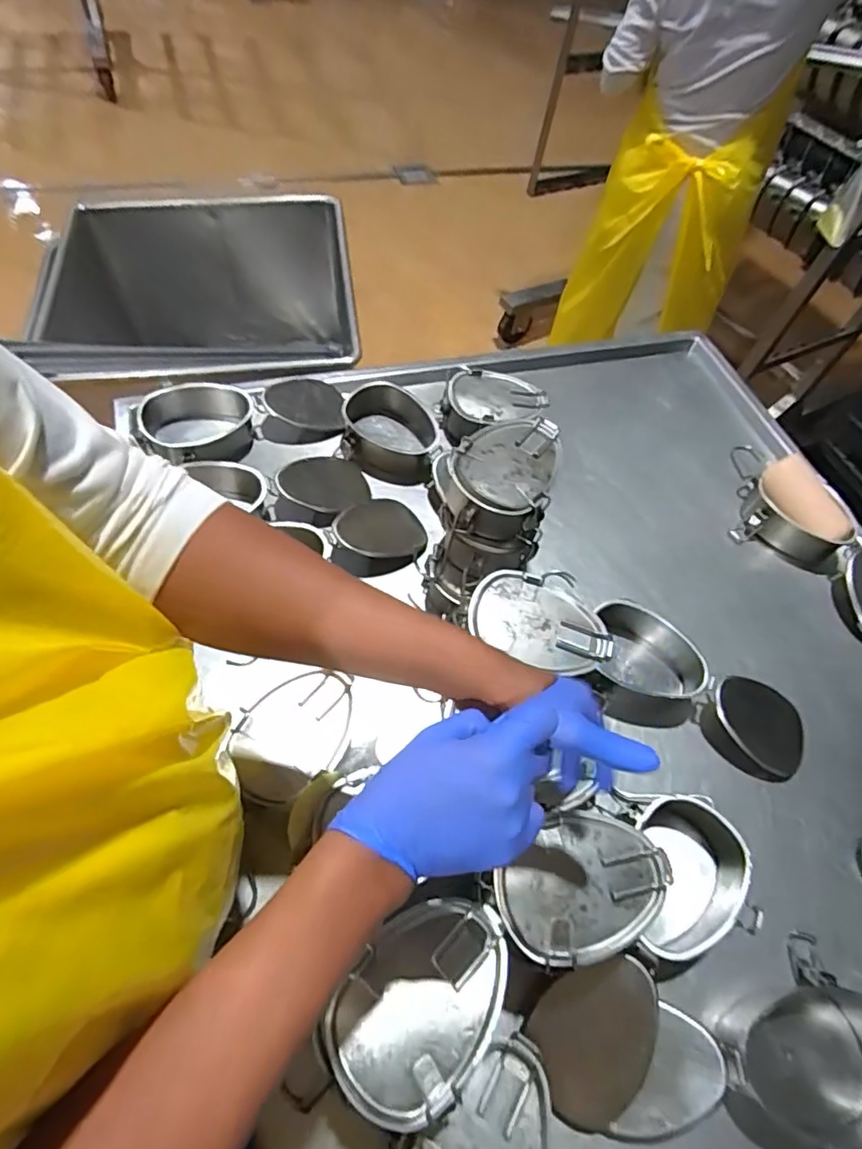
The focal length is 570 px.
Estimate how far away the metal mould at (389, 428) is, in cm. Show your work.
Opposite edges: (389, 383), (389, 482)
Real size ≈ 16.3 cm
Size in pixels = 482 − 383 = 99 px
Depth = focal length × real size ÷ size in pixels = 570 × 16.3 ÷ 99 = 93.8 cm
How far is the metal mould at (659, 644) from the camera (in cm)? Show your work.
Opposite edges: (598, 617), (705, 661)
Real size ≈ 15.9 cm
Size in pixels = √((705 − 598)² + (661 − 617)²) = 116 px
Depth = focal length × real size ÷ size in pixels = 570 × 15.9 ÷ 116 = 78.1 cm
